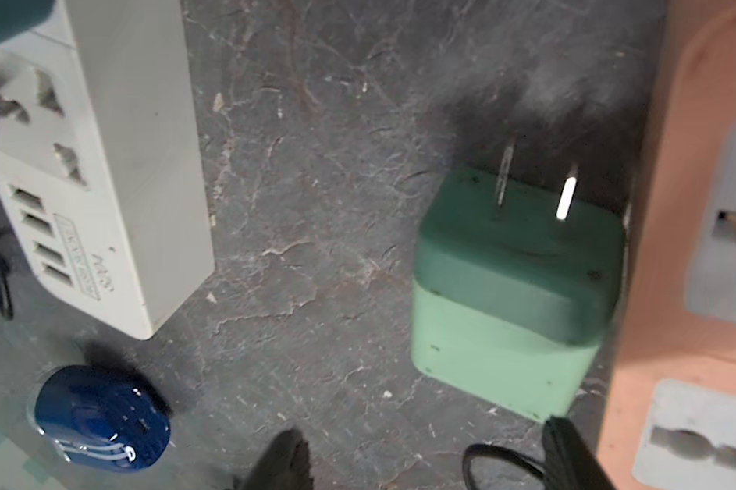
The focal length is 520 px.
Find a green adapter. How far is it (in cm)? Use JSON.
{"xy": [513, 274], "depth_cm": 10.2}
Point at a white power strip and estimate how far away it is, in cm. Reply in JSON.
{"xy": [97, 176], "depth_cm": 13.0}
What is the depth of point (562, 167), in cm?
11.7
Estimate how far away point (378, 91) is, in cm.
12.5
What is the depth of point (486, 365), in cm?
11.9
